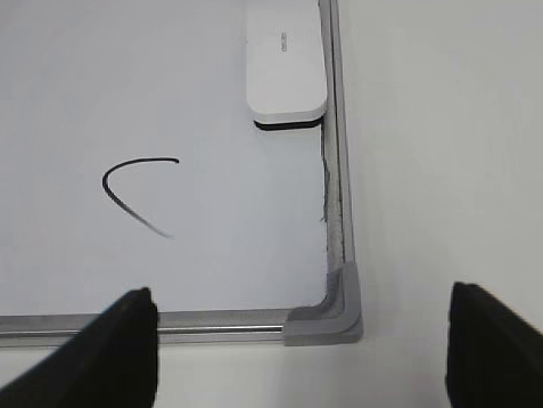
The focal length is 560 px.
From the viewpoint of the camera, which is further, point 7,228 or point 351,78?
point 351,78

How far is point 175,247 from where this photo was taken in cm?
37.2

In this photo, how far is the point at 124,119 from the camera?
1.469 feet

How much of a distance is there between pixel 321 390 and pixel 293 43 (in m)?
0.284

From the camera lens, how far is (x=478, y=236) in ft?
1.190

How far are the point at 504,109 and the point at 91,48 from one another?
1.155ft

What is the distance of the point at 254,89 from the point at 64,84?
164 mm

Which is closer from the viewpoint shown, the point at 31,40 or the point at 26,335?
the point at 26,335

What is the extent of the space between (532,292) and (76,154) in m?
0.333

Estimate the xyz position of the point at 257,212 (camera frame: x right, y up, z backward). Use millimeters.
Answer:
(-9, -6, -379)

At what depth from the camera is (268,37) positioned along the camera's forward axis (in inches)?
18.82

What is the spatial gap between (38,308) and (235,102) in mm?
207

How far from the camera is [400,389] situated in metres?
0.312

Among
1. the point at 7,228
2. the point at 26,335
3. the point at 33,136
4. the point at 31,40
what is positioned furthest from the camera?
the point at 31,40

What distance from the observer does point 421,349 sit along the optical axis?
323 mm

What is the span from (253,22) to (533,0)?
254 mm

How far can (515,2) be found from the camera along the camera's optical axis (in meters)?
0.498

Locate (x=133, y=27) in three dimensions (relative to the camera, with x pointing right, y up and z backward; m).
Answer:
(-0.123, 0.158, -0.516)

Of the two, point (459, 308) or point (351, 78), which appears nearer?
point (459, 308)

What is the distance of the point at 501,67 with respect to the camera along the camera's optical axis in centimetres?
45.1

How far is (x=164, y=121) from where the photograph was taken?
443 millimetres

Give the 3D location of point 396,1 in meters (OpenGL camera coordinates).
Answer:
(0.116, 0.187, -0.513)

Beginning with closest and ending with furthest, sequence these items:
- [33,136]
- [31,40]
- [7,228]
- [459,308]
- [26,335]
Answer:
1. [459,308]
2. [26,335]
3. [7,228]
4. [33,136]
5. [31,40]
